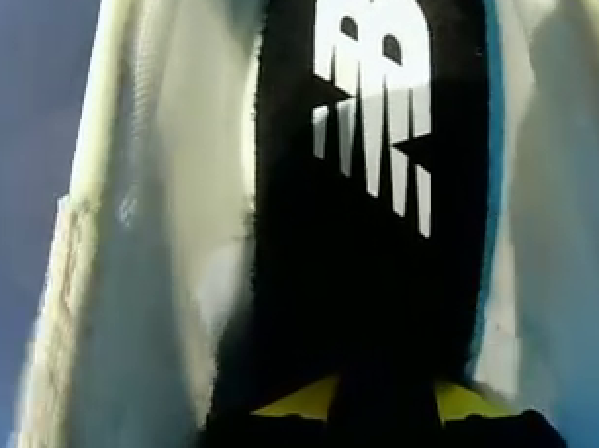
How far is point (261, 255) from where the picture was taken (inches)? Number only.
3.9
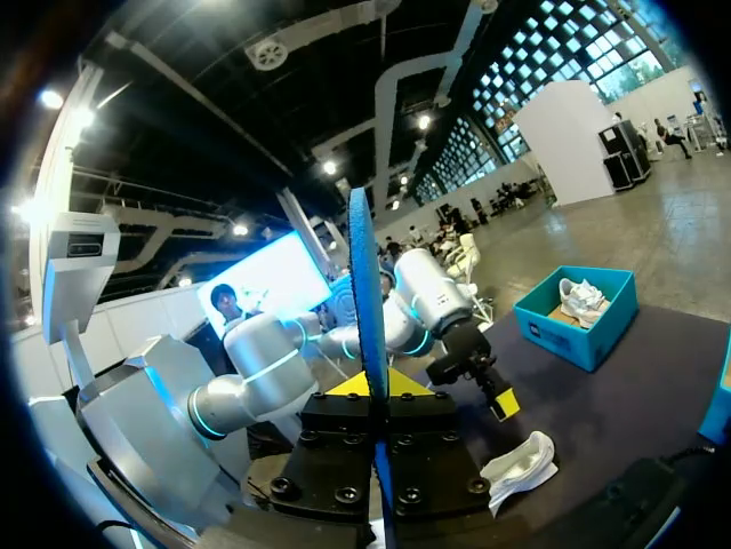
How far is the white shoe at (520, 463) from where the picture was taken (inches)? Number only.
12.8
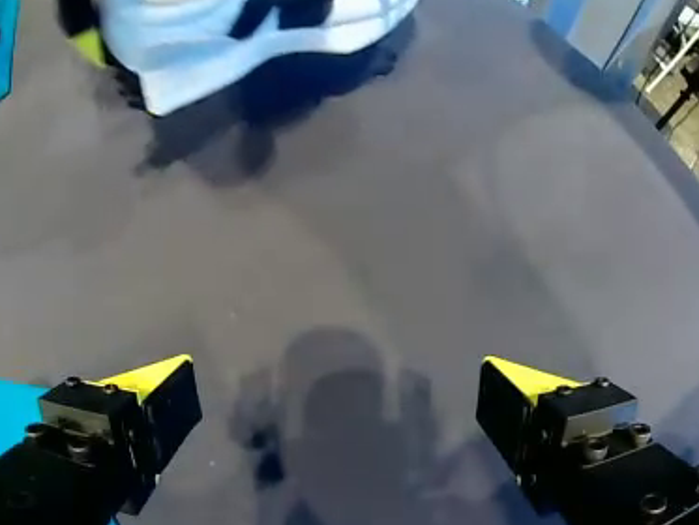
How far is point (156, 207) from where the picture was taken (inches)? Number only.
11.7
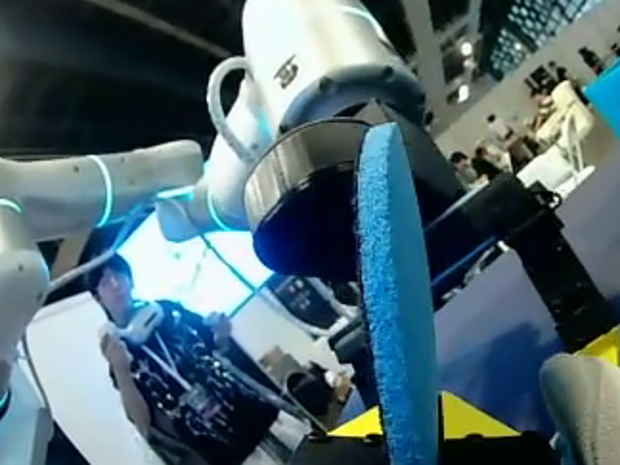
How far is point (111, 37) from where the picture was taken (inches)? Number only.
159.0
